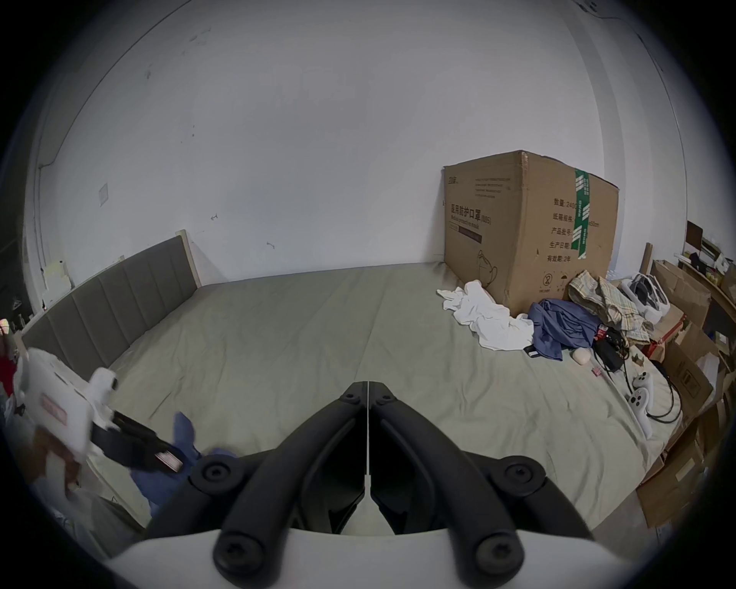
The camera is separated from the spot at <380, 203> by 1009 millimetres.
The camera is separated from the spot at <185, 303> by 928 millimetres.
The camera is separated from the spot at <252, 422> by 347 millimetres.
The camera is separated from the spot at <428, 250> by 1121 millimetres.
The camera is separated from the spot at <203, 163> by 850 millimetres.
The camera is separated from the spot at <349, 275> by 1020 millimetres.
